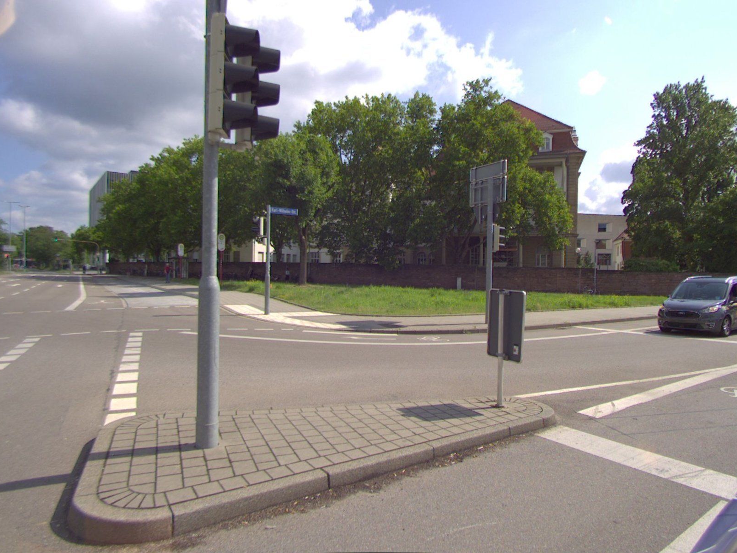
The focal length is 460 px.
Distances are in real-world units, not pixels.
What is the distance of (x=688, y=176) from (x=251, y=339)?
5493 centimetres

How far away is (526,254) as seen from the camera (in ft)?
177

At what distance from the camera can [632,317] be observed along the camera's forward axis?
18.5m

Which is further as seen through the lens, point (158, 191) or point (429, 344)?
point (158, 191)

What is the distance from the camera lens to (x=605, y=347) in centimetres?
1055

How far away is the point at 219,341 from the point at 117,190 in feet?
201

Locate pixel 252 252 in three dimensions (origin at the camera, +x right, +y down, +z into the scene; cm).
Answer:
(-1901, -378, 7538)

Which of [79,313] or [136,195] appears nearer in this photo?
[79,313]

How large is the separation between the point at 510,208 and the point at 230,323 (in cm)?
3070

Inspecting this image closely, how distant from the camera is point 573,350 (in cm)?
1008

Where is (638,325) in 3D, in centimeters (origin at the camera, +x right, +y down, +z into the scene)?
(940, 165, 1571)

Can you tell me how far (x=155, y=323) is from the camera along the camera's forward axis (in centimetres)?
1209

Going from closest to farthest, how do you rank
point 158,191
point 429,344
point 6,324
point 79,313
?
point 429,344 → point 6,324 → point 79,313 → point 158,191

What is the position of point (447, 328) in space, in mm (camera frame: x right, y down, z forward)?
(2286, 1451, 13275)

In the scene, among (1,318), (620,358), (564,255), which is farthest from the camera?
(564,255)

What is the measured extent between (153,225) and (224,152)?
211 feet

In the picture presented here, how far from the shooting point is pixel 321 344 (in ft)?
32.4

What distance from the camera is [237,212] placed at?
171 feet

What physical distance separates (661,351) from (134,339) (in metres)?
11.3

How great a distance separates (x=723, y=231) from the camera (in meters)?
41.6

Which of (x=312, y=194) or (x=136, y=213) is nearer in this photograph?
(x=312, y=194)

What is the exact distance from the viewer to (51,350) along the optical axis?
27.3 ft

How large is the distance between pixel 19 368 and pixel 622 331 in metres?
14.9
